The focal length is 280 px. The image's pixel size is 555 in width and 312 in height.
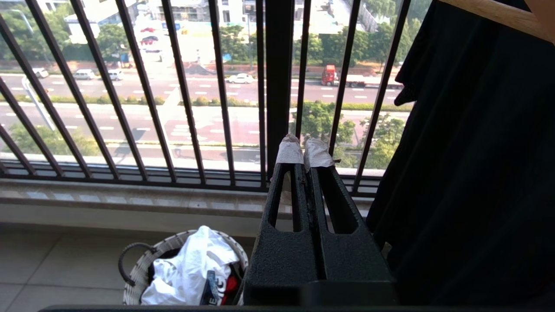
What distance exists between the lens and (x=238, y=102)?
975 mm

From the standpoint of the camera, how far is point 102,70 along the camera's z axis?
89.4 cm

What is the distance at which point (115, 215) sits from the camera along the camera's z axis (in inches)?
48.89

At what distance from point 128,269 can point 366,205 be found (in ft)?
3.51

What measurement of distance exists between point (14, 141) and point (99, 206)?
41.8 cm

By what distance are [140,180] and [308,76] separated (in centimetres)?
82.6

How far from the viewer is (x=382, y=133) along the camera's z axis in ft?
3.35

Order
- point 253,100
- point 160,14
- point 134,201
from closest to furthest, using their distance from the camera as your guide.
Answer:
point 160,14, point 253,100, point 134,201

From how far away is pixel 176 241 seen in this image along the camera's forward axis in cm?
100.0

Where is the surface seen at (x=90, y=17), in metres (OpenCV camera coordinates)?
(-0.536, -0.400, 0.797)

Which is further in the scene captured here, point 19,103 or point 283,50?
point 19,103

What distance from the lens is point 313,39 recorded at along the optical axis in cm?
80.6

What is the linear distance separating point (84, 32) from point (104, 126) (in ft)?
1.20

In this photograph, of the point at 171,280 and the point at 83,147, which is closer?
the point at 171,280

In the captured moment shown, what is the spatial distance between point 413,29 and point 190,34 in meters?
0.62

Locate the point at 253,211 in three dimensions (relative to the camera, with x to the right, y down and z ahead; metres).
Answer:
(-0.108, 0.221, 1.159)

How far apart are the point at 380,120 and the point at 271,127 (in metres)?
0.38

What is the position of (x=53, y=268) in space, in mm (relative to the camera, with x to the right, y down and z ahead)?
(-1000, 488, 1243)

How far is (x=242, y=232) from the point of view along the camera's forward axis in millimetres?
1281

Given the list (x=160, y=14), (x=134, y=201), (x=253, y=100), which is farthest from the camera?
(x=134, y=201)

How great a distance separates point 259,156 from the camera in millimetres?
1154

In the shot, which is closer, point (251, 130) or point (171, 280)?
point (171, 280)

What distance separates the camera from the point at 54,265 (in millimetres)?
1249
